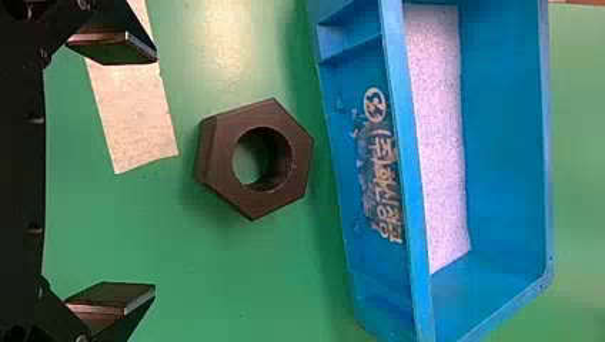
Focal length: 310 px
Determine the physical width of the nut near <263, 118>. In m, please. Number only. 0.099
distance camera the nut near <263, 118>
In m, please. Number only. 0.239
